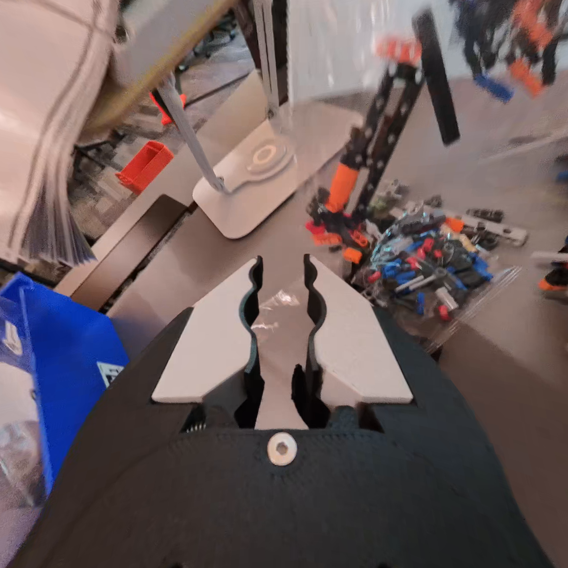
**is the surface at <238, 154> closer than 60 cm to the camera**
yes

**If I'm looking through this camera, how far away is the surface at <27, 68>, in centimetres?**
It's 14.0 cm away.

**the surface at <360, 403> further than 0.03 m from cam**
yes

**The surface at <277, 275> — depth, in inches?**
Close to 9.7 in.

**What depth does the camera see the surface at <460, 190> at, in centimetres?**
20.7 cm.

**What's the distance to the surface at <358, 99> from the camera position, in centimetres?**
Its depth is about 32.1 cm.

